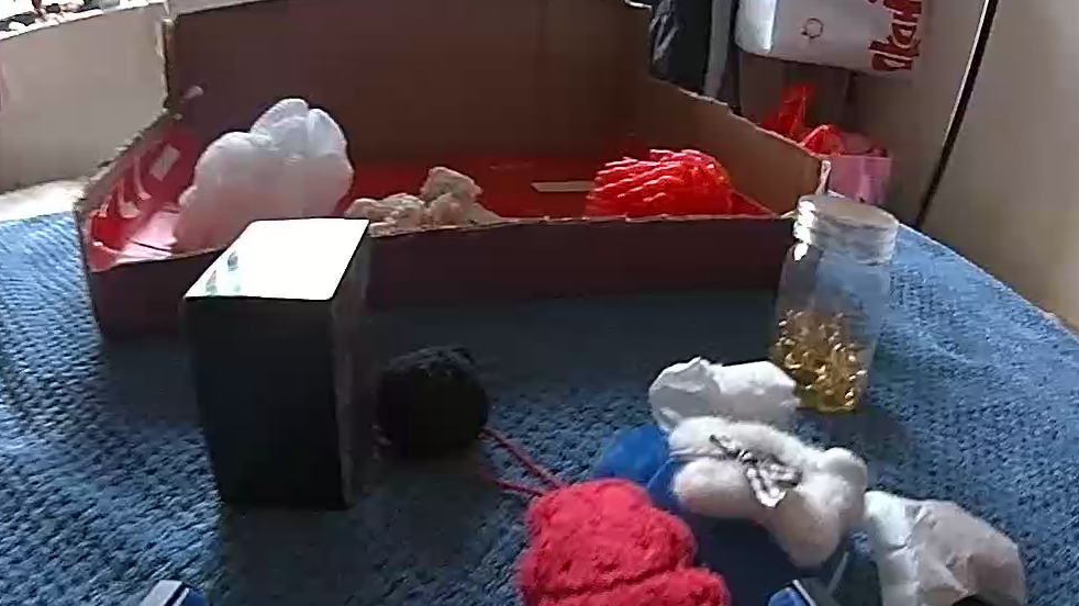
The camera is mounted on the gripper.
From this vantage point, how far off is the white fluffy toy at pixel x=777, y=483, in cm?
16.2

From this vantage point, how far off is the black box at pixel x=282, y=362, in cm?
16.8

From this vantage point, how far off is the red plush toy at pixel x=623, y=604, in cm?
13.3

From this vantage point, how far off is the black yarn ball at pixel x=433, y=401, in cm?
20.9

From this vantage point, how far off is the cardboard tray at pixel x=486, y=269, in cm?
28.8

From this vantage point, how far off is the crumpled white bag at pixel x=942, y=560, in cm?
16.1

